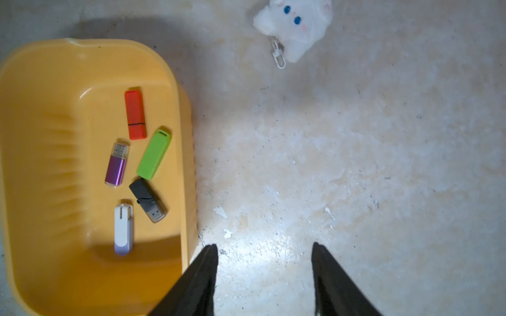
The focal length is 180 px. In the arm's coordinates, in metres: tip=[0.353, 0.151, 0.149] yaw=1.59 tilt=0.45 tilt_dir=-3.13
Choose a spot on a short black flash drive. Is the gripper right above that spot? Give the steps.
Short black flash drive: at (148, 201)
Where the gripper would land: (256, 195)
Gap right in the image ≈ -0.133 m
Gap up in the image ≈ -0.005 m
Image right, in the arm's axes = (cos(yaw), sin(yaw)) = (cos(1.59), sin(1.59)) = (-0.019, 1.000)
Image up, in the arm's axes = (-sin(yaw), cos(yaw)) = (-1.000, -0.019)
Move = gap right * image right + gap up * image up = -0.133 * (-0.019, 1.000) + (-0.005) * (-1.000, -0.019) = (0.008, -0.133) m
New position = tip + move = (0.353, 0.151) + (0.008, -0.133) = (0.361, 0.018) m
Distance to move = sqrt(0.008^2 + (-0.133)^2) = 0.133 m
Lined up (within 0.02 m)? 0.133 >= 0.02, so no
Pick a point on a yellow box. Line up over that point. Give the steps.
Yellow box: at (66, 80)
Where the gripper would land: (256, 195)
Gap right in the image ≈ -0.208 m
Gap up in the image ≈ 0.123 m
Image right, in the arm's axes = (cos(yaw), sin(yaw)) = (cos(1.59), sin(1.59)) = (-0.019, 1.000)
Image up, in the arm's axes = (-sin(yaw), cos(yaw)) = (-1.000, -0.019)
Move = gap right * image right + gap up * image up = -0.208 * (-0.019, 1.000) + 0.123 * (-1.000, -0.019) = (-0.119, -0.210) m
New position = tip + move = (0.353, 0.151) + (-0.119, -0.210) = (0.234, -0.059) m
Distance to move = sqrt((-0.119)^2 + (-0.210)^2) = 0.241 m
Lined up before the move (within 0.02 m)? 0.241 >= 0.02, so no
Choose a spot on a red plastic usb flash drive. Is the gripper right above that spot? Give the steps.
Red plastic usb flash drive: at (136, 119)
Where the gripper would land: (256, 195)
Gap right in the image ≈ -0.149 m
Gap up in the image ≈ 0.090 m
Image right, in the arm's axes = (cos(yaw), sin(yaw)) = (cos(1.59), sin(1.59)) = (-0.019, 1.000)
Image up, in the arm's axes = (-sin(yaw), cos(yaw)) = (-1.000, -0.019)
Move = gap right * image right + gap up * image up = -0.149 * (-0.019, 1.000) + 0.090 * (-1.000, -0.019) = (-0.087, -0.151) m
New position = tip + move = (0.353, 0.151) + (-0.087, -0.151) = (0.266, 0.000) m
Distance to move = sqrt((-0.087)^2 + (-0.151)^2) = 0.174 m
Lined up (within 0.02 m)? 0.174 >= 0.02, so no
